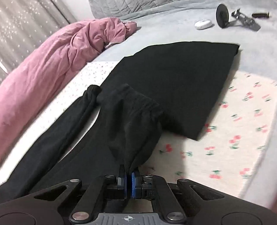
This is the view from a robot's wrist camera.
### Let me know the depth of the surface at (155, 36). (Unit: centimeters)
54.4 centimeters or so.

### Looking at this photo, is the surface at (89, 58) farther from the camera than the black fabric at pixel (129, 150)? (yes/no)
Yes.

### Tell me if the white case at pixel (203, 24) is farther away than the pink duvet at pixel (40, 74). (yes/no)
No.

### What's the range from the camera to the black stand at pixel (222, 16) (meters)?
0.348 meters from the camera.

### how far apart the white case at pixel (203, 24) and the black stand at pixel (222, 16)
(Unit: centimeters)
About 7.2 centimeters apart.

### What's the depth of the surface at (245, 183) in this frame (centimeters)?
Approximately 11.6 centimeters.

